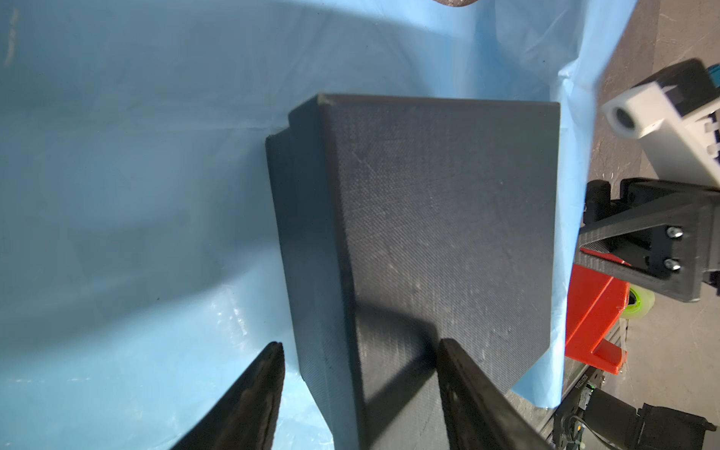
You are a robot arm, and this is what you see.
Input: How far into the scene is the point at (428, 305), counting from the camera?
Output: About 0.088 meters.
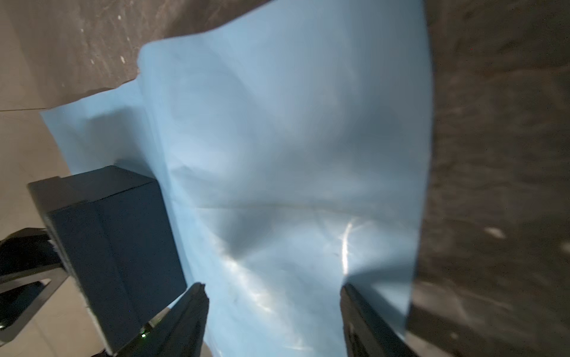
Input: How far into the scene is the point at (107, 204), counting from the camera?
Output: About 0.156 meters.
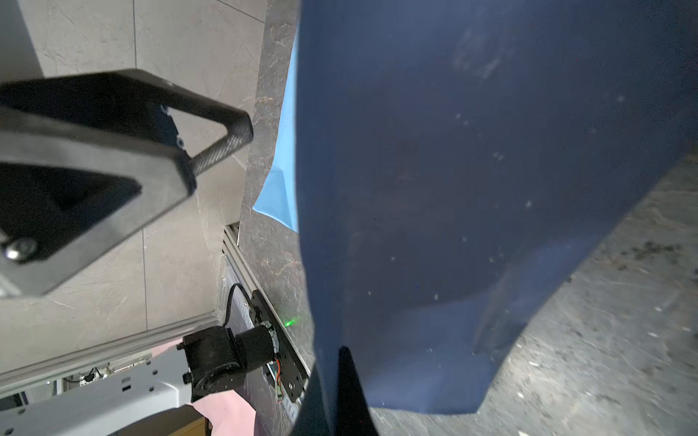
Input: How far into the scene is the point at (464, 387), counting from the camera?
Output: About 0.203 meters.
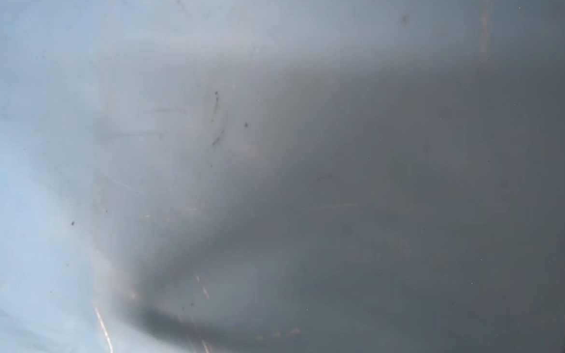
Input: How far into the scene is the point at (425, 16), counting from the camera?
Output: About 0.092 meters.
